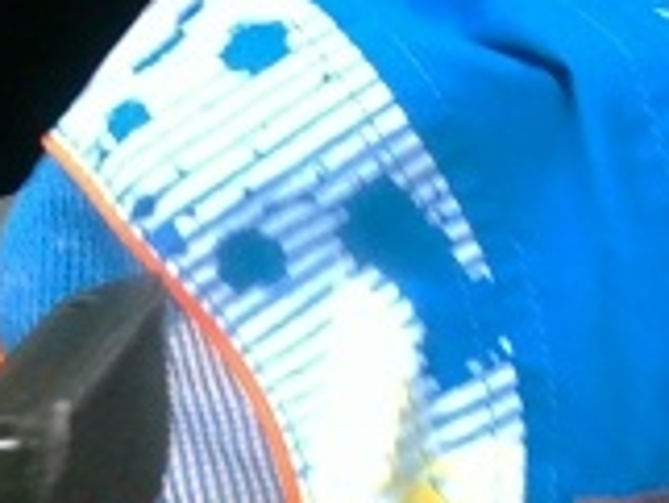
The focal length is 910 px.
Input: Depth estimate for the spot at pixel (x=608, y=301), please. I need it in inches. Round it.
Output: Approx. 5 in.
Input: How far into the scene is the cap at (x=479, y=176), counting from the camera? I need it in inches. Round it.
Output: Approx. 5 in.
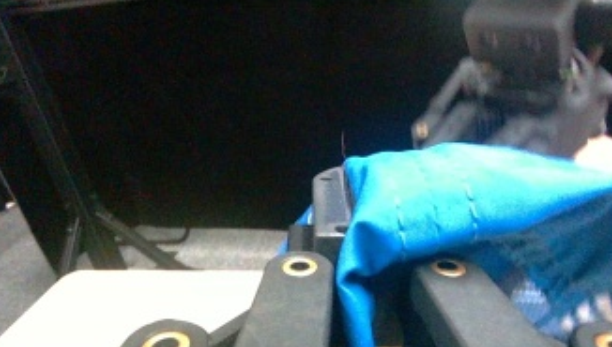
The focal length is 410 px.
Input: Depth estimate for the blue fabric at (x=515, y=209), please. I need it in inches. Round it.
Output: Approx. 3 in.
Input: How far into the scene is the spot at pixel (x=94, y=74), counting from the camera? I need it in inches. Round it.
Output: Approx. 59 in.
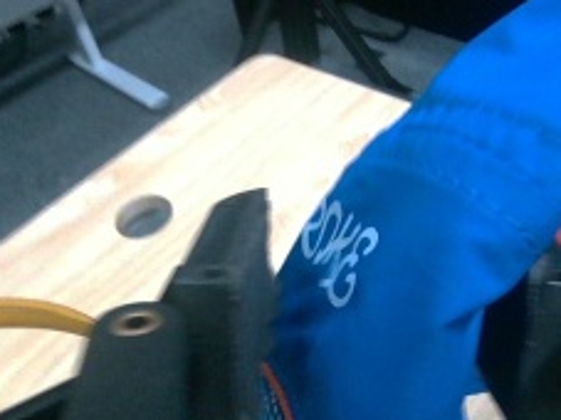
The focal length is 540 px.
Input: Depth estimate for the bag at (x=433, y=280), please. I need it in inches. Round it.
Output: Approx. 3 in.
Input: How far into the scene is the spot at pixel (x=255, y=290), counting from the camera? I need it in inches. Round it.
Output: Approx. 3 in.
